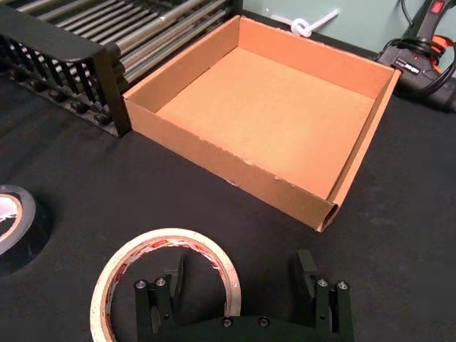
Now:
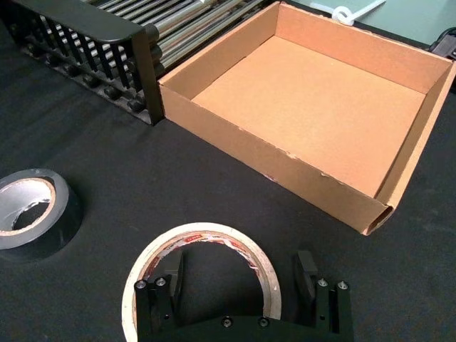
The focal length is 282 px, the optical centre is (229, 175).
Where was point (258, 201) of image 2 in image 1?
[221, 205]
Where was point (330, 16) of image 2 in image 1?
[288, 28]
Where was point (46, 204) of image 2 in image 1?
[13, 219]
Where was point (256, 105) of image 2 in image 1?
[220, 114]
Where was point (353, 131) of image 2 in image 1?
[309, 136]
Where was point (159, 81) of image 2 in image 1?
[124, 95]
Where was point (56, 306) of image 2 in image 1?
[25, 318]
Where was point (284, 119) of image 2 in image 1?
[246, 127]
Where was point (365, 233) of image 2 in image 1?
[319, 230]
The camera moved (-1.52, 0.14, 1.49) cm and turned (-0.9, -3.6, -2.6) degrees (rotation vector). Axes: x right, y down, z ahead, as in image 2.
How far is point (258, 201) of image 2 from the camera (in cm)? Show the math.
Match in image 1: (221, 205)
Lens distortion: small
Without the rotation = (221, 205) rotated by (0.9, 3.6, 2.6) degrees = (237, 201)
Shift in x = 237 - 258 = -21 px
Pixels from centre = 237 - 229 = 8 px
Depth = (focal length × move right - pixels from centre × move ahead) / shift = (282 × (-1.52) - 8 × 1.49) / (-21) = (-428.64 - 11.92) / (-21) = -440.56 / (-21) = 21.0 cm
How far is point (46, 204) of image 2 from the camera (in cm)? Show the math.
Match in image 1: (13, 219)
Lens distortion: small
Without the rotation = (13, 219) rotated by (0.9, 3.6, 2.6) degrees = (39, 204)
Shift in x = 39 - 46 = -7 px, too small to triangulate
Depth ≈ 20.7 cm
